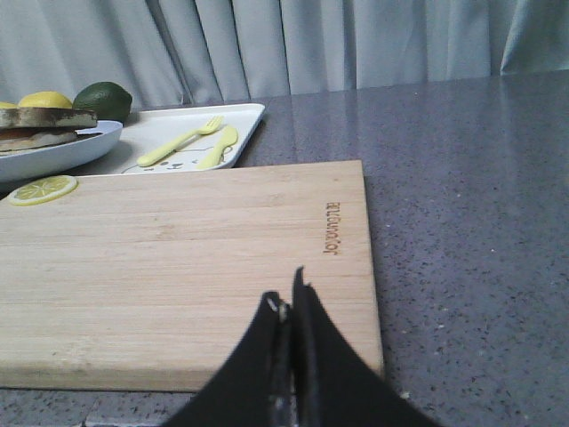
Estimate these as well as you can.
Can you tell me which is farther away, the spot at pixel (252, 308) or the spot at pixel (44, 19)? spot at pixel (44, 19)
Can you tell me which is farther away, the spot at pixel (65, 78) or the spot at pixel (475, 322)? spot at pixel (65, 78)
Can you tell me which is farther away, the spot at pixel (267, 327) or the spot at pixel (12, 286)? spot at pixel (12, 286)
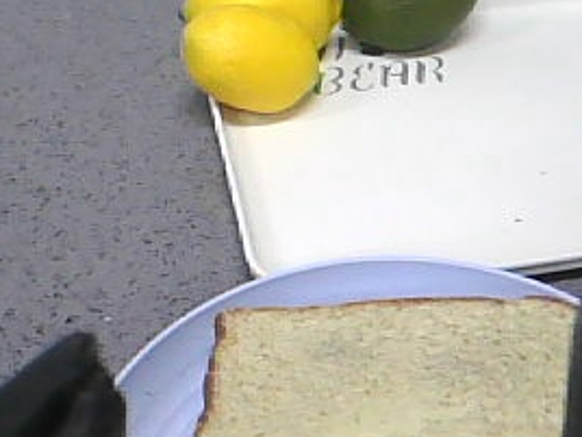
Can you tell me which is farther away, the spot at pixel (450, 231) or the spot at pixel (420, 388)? spot at pixel (450, 231)
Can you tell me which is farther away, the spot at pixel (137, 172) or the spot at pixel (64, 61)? spot at pixel (64, 61)
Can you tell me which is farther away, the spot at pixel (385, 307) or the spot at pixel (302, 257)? spot at pixel (302, 257)
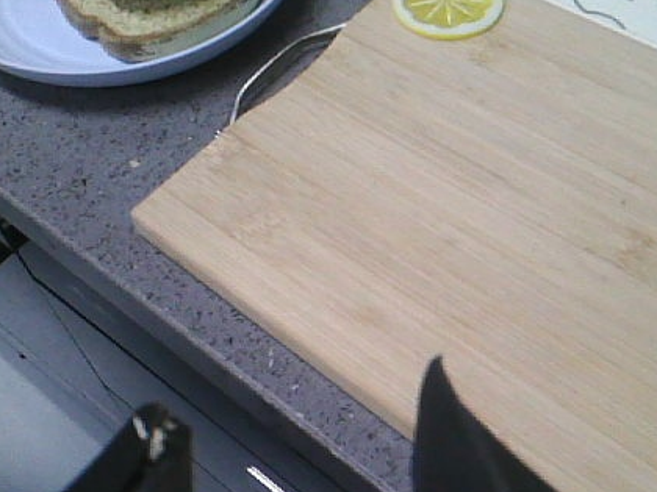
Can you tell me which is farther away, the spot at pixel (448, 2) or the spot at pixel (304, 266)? spot at pixel (448, 2)
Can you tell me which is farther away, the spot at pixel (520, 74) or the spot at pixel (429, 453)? spot at pixel (520, 74)
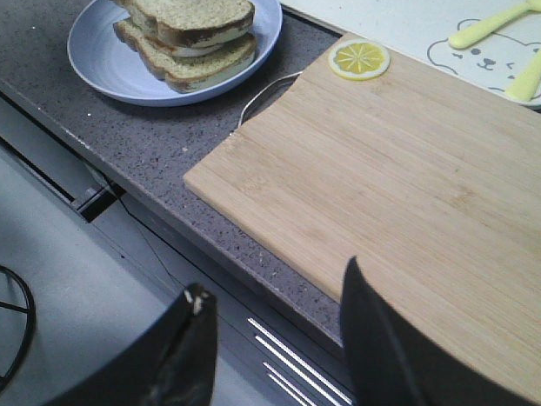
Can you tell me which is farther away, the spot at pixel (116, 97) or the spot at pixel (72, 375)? spot at pixel (72, 375)
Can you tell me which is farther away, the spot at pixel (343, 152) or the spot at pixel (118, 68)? spot at pixel (118, 68)
